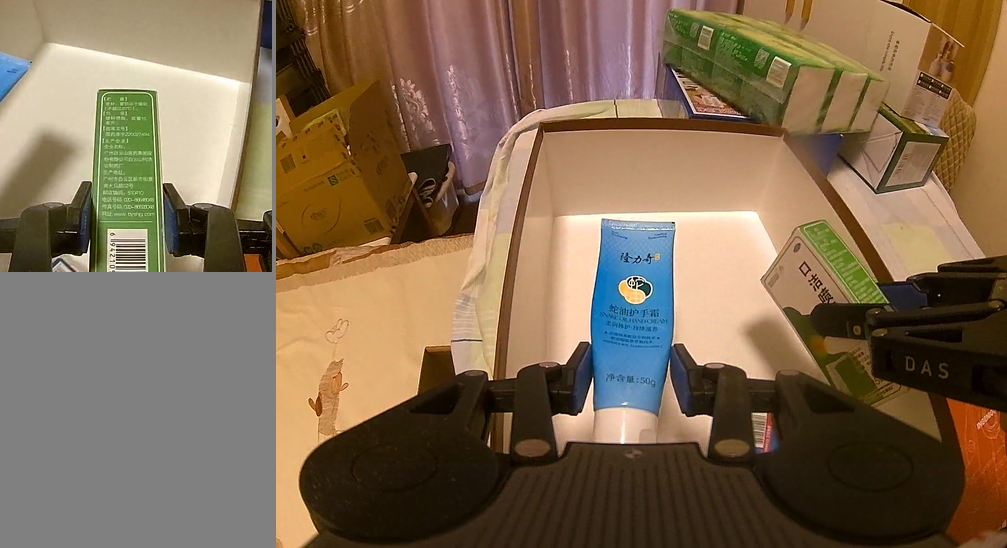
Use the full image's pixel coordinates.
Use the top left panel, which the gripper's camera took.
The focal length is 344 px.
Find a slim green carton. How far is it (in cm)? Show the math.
Location: (128, 167)
Edge pixels: (92, 187), (162, 187)
Apparent span = 162 − 92 = 70 px
True span ≈ 2.5 cm
Depth = focal length × true span ÷ apparent span = 344 × 2.5 ÷ 70 = 12.3 cm
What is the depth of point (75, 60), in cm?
38.6
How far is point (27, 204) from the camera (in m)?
0.28
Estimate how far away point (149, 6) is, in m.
0.32
